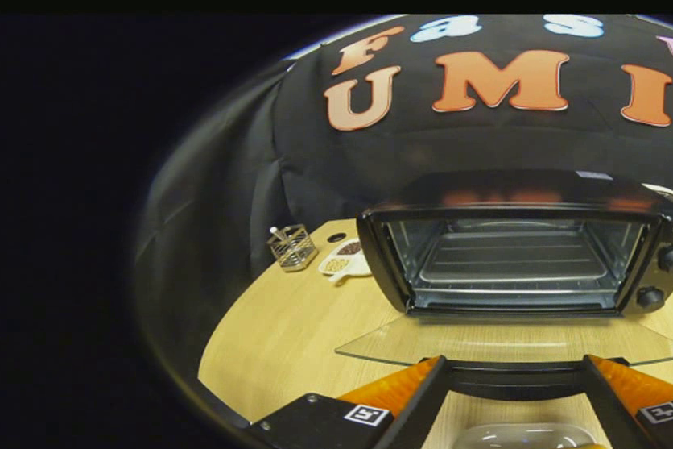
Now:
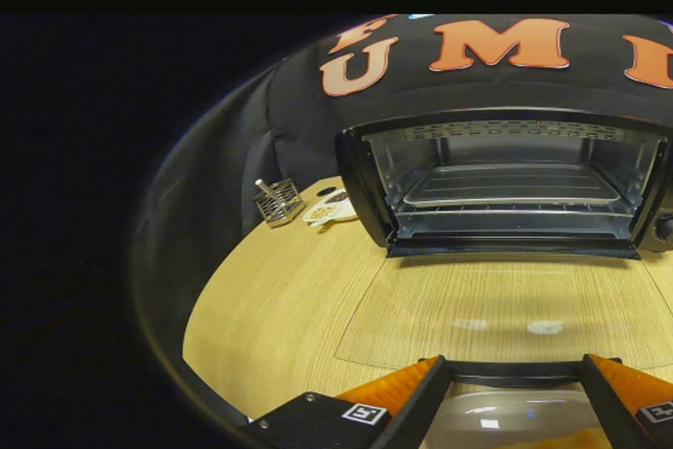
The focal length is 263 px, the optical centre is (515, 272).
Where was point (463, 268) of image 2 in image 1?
[472, 330]
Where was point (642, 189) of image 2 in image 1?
[625, 268]
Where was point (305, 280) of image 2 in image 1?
[329, 331]
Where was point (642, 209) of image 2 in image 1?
[624, 284]
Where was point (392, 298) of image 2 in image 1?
[414, 353]
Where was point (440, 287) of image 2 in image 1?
[454, 347]
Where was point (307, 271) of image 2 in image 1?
[330, 323]
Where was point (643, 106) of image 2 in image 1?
[637, 152]
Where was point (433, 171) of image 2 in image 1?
[442, 238]
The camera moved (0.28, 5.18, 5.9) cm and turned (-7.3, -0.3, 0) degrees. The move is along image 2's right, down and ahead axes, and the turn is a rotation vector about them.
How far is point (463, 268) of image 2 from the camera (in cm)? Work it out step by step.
In image 1: (472, 330)
Lens distortion: too large to triangulate
Depth ≈ 30.3 cm
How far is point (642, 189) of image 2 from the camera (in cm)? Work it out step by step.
In image 1: (625, 268)
Lens distortion: too large to triangulate
Depth ≈ 24.3 cm
